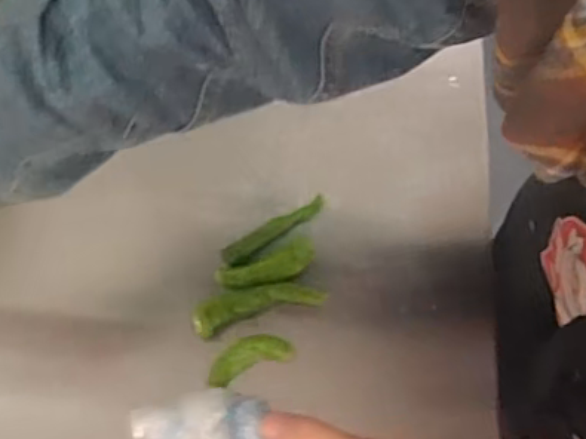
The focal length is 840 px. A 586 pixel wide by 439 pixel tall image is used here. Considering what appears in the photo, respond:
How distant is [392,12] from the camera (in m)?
0.322

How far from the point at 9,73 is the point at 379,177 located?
619 millimetres

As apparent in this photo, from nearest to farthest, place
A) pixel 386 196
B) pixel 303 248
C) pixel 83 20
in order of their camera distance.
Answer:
pixel 83 20, pixel 303 248, pixel 386 196

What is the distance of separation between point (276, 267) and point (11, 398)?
353mm

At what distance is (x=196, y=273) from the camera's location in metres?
0.950

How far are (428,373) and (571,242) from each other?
47.2cm

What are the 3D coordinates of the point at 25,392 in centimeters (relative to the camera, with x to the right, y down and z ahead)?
(-26.1, 16.8, 84.5)

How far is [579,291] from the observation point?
1.595 feet

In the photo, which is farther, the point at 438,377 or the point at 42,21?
the point at 438,377

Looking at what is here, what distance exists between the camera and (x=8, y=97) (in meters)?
0.405

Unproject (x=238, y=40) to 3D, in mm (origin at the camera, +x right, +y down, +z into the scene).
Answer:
(-24, -77, 359)

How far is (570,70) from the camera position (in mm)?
235

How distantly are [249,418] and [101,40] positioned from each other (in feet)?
0.619

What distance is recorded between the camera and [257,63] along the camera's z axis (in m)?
0.361

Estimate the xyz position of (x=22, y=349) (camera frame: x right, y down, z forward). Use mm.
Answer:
(-266, 127, 851)

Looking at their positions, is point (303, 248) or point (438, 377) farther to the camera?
point (438, 377)

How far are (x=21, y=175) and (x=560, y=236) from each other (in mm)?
314

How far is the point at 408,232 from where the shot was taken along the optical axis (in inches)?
38.83

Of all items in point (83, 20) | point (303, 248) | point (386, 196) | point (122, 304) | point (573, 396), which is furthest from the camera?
point (386, 196)

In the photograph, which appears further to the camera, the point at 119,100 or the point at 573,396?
the point at 573,396

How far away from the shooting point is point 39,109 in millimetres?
409

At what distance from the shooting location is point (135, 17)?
0.378m

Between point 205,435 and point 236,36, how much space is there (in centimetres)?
17.7
